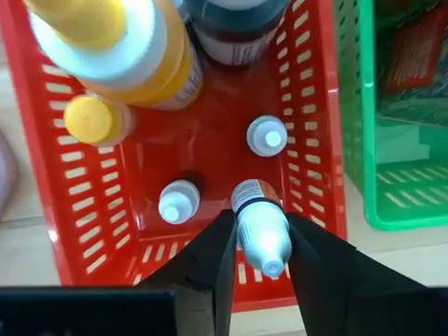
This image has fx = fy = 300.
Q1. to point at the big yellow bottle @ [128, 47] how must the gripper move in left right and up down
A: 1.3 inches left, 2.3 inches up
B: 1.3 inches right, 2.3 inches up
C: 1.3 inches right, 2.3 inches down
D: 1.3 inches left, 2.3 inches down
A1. A: 1.3 inches left, 2.3 inches up

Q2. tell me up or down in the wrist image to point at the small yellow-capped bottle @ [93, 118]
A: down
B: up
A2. B: up

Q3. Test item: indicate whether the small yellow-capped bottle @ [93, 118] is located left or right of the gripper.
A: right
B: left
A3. B: left

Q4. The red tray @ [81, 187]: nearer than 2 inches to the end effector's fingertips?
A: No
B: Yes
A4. A: No

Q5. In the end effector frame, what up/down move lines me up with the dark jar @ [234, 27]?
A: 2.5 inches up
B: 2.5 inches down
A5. A: 2.5 inches up

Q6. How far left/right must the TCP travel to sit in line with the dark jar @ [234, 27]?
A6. 0.4 inches left

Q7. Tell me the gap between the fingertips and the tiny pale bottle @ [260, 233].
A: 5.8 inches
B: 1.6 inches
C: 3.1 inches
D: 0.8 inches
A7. D: 0.8 inches

